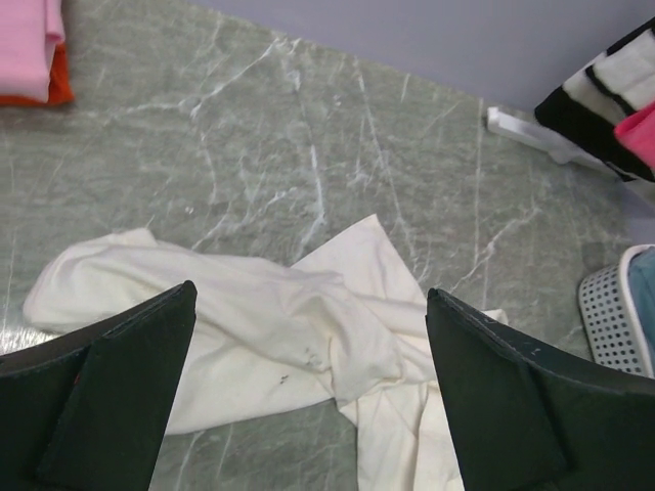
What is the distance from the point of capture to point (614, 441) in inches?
2.15

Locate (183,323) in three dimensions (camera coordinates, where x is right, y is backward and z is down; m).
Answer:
(-0.049, -0.138, 0.026)

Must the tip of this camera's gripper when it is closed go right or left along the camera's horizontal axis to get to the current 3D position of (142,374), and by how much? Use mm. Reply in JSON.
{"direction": "left", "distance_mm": 44}

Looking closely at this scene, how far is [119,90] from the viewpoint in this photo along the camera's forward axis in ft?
1.338

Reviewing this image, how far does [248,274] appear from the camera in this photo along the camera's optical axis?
1.201 ft

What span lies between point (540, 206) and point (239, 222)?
0.495m

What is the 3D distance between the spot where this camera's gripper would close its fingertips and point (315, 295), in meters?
0.215

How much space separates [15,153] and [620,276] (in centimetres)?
70.5

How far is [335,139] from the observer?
507 millimetres

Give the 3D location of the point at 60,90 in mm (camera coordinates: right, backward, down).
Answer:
(-242, -361, -144)

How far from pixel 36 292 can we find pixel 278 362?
20.2 cm

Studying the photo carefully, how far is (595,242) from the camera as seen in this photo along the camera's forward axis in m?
0.677

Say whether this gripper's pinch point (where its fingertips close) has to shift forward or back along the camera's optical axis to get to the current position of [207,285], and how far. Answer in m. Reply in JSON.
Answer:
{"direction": "forward", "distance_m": 0.193}

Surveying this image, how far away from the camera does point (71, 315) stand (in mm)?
305

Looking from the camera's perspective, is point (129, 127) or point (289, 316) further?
point (129, 127)

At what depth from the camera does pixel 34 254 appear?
13.11 inches

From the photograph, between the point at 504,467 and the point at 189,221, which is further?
the point at 189,221

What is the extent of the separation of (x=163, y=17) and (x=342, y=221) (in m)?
0.313

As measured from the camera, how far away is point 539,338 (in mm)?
552

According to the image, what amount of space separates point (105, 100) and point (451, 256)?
0.439m

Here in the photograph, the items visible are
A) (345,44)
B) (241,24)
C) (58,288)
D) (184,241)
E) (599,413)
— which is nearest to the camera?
(599,413)

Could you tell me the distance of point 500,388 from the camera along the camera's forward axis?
0.281 feet

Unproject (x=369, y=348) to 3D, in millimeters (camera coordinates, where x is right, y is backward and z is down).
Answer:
(40, -368, 92)

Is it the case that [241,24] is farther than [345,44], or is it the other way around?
[345,44]

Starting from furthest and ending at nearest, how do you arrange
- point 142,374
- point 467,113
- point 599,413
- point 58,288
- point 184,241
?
1. point 467,113
2. point 184,241
3. point 58,288
4. point 142,374
5. point 599,413

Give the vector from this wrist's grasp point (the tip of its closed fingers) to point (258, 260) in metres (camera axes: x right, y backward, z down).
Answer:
(-0.059, -0.236, -0.006)
